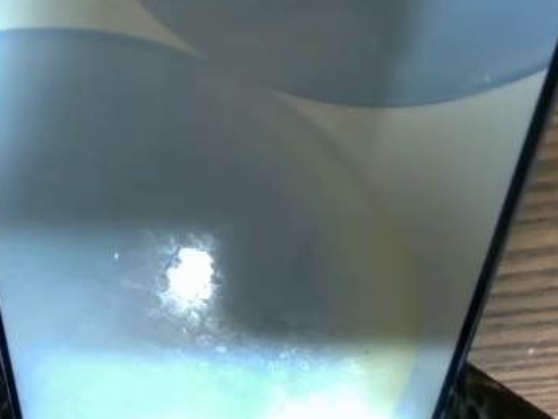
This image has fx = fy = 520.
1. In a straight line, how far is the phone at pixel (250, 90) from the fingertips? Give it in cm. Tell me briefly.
The separation between the fingertips and the phone at pixel (250, 90) measures 5.8 cm.
